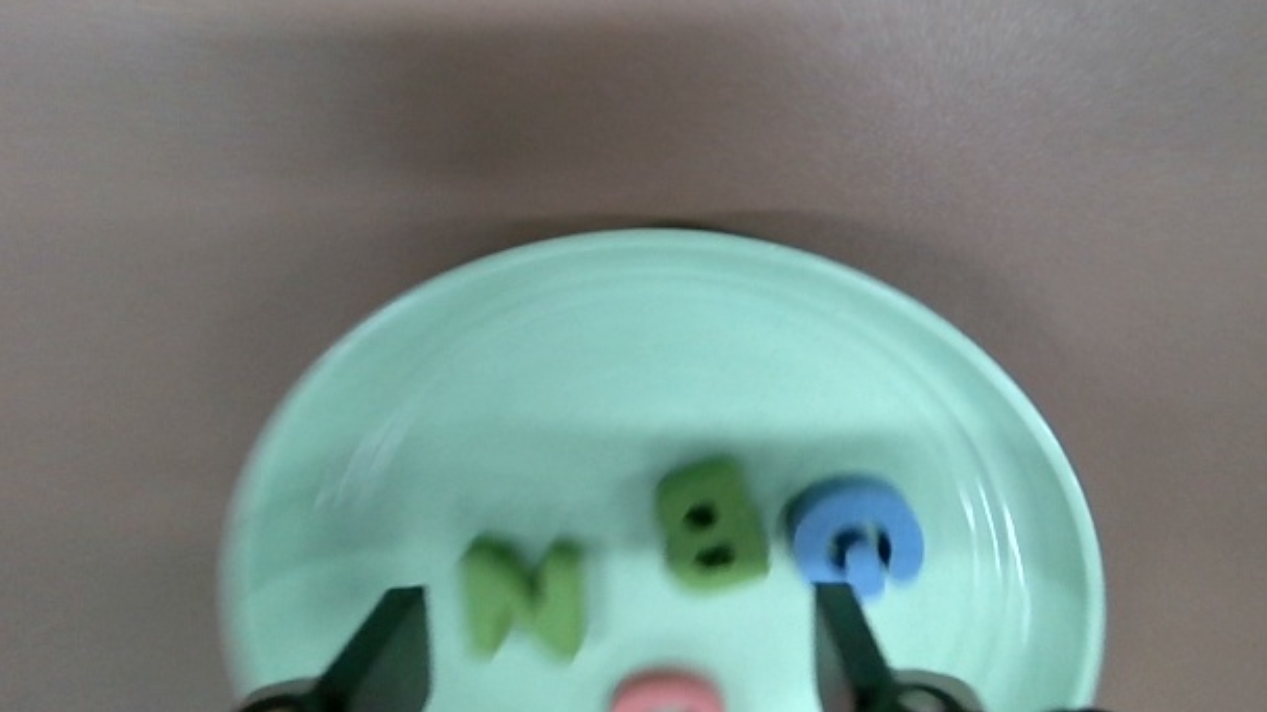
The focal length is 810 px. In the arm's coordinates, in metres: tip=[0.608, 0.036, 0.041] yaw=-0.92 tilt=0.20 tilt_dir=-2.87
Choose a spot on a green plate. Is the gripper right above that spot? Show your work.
Green plate: pixel (522, 397)
Spot straight below the gripper: (639, 510)
Error right in the image ≈ -0.027 m
Error up in the image ≈ 0.031 m
Image right, in the arm's axes = (cos(yaw), sin(yaw)) = (cos(-0.92), sin(-0.92)) = (0.606, -0.796)
Image up, in the arm's axes = (-sin(yaw), cos(yaw)) = (0.796, 0.606)
Move = error right × image right + error up × image up = -0.027 × (0.606, -0.796) + 0.031 × (0.796, 0.606) = (0.008, 0.040) m
Target = tip + move = (0.608, 0.036) + (0.008, 0.040) = (0.616, 0.076) m
Length of the move = √(0.008² + 0.040²) = 0.041 m
Lined up (within 0.02 m)? 0.041 ≥ 0.02, so no
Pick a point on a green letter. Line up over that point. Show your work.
Green letter: pixel (508, 596)
Spot straight below the gripper: (639, 510)
Error right in the image ≈ -0.034 m
Error up in the image ≈ -0.021 m
Image right, in the arm's axes = (cos(yaw), sin(yaw)) = (cos(-0.92), sin(-0.92)) = (0.606, -0.796)
Image up, in the arm's axes = (-sin(yaw), cos(yaw)) = (0.796, 0.606)
Move = error right × image right + error up × image up = -0.034 × (0.606, -0.796) + (-0.021) × (0.796, 0.606) = (-0.037, 0.014) m
Target = tip + move = (0.608, 0.036) + (-0.037, 0.014) = (0.571, 0.050) m
Length of the move = √((-0.037)² + 0.014²) = 0.040 m
Already lined up (within 0.02 m)? 0.040 ≥ 0.02, so no
